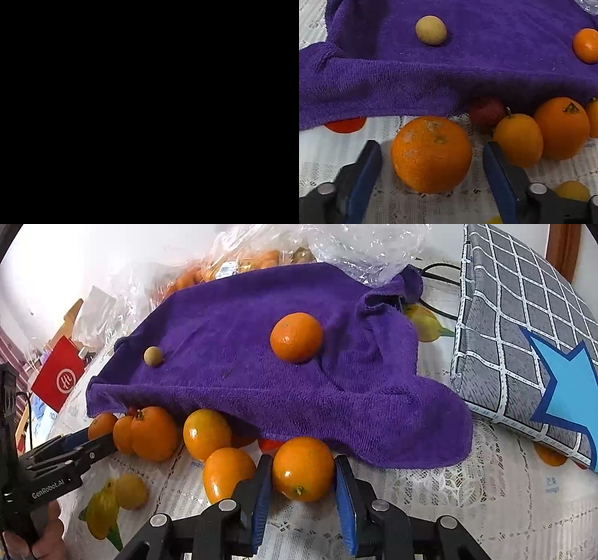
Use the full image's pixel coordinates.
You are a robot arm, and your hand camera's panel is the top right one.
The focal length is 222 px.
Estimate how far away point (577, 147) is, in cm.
11.7
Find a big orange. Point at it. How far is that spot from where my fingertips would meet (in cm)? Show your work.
Where the fingertips would meet: pixel (432, 146), depth ≈ 13.1 cm
Big orange: pixel (431, 154), depth ≈ 9.9 cm
Ahead = object depth − fingertip depth = 9.9 − 13.1 = -3.2 cm
Right of the fingertips ≈ 0.0 cm
Down from the fingertips ≈ -0.5 cm
Straight-line distance = √(ahead² + right² + down²) = √((-3.2)² + 0.0² + (-0.5)²) = 3.2 cm
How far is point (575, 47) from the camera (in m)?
0.205
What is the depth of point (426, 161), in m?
0.098
